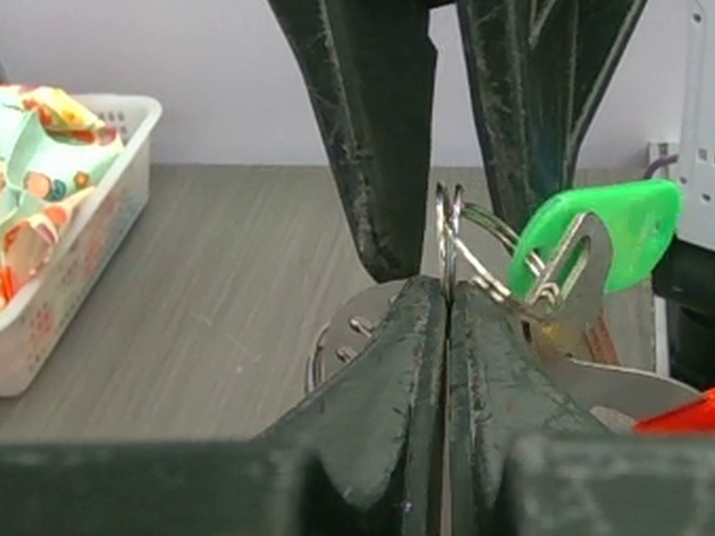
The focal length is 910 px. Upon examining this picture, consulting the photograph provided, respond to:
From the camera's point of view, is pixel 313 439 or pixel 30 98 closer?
pixel 313 439

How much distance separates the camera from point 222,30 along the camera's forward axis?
94.4 centimetres

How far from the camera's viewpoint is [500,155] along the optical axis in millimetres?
144

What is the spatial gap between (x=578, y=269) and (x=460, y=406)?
0.063m

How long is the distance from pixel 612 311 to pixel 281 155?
0.433 metres

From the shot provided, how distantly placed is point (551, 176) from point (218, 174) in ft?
2.868

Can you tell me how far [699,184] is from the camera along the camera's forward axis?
0.546 meters

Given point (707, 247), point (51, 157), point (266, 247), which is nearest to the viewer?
point (707, 247)

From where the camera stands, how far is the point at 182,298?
845 mm

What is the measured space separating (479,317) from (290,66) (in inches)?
34.00

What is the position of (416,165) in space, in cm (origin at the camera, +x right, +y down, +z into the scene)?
(1.1, -1.9, 17.1)

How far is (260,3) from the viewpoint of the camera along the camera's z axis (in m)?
0.911

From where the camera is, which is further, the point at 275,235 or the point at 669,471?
the point at 275,235

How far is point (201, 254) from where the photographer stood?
2.931ft

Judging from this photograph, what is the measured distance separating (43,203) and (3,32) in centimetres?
36.1

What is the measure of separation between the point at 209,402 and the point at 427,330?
2.114 ft

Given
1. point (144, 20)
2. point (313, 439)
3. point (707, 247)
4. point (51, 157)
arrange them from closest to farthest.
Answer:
point (313, 439)
point (707, 247)
point (51, 157)
point (144, 20)

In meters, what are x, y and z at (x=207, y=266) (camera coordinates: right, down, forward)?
(-0.137, -0.003, 0.876)

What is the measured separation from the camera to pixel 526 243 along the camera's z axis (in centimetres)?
14.2

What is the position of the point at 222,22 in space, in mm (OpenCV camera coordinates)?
(-137, -253, 937)

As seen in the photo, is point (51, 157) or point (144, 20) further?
point (144, 20)

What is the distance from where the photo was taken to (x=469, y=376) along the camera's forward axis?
9.9cm

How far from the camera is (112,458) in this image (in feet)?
0.120
